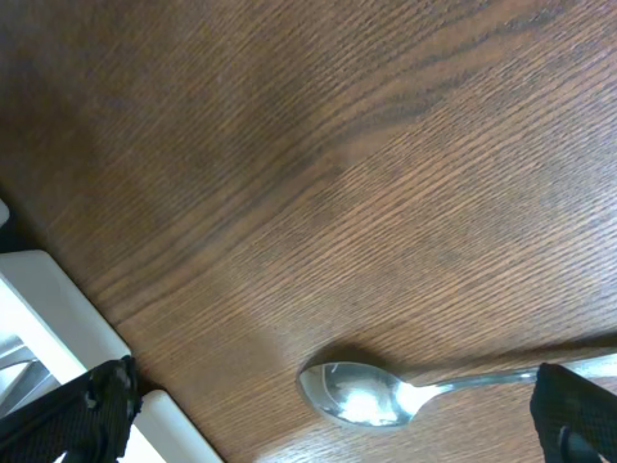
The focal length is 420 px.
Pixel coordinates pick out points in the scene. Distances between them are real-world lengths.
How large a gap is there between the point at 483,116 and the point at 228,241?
0.418ft

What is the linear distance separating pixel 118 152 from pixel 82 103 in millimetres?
28

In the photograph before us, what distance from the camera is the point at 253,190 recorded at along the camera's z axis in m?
0.194

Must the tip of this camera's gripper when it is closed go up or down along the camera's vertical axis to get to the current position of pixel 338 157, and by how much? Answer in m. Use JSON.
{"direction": "up", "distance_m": 0.066}

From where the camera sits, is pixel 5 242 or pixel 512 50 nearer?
pixel 512 50

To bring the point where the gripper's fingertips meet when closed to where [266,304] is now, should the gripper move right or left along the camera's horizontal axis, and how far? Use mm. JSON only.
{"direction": "left", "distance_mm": 26}

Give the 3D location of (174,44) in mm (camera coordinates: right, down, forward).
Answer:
(-58, -81, 183)

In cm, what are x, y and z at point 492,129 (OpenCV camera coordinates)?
(7.1, -3.9, 15.6)

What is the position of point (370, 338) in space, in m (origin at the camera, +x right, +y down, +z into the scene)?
(0.030, 0.052, 0.200)

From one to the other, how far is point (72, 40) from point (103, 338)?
0.152 meters

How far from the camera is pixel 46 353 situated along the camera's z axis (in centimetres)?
19.5

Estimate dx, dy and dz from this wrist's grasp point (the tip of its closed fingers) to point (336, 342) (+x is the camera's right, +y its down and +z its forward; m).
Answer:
(0.009, 0.021, 0.112)

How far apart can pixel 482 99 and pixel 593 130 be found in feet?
0.135

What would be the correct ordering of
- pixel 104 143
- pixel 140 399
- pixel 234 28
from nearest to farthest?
pixel 234 28 < pixel 104 143 < pixel 140 399

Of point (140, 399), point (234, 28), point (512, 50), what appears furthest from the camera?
point (140, 399)

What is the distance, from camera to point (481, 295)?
0.177 meters

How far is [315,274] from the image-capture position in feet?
0.650

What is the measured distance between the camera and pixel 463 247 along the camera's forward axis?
17.3 cm

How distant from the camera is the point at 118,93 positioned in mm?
199

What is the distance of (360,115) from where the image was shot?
169mm

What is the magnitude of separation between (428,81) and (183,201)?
126mm

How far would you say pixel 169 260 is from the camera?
0.221 metres

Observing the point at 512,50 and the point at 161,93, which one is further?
the point at 161,93

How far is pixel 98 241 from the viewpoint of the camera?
0.231 m

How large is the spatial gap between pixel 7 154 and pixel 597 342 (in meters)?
0.303

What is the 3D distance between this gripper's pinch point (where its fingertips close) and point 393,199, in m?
0.099

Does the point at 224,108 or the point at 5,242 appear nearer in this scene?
the point at 224,108
